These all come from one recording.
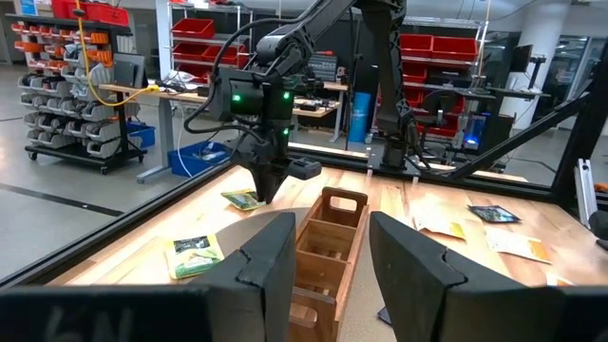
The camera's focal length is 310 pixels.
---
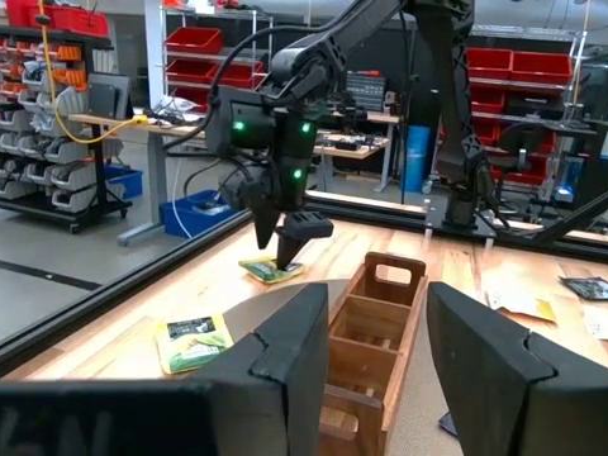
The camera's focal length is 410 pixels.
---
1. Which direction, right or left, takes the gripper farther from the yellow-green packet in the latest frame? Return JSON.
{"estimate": "right"}
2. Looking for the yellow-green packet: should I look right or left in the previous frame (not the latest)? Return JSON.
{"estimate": "left"}
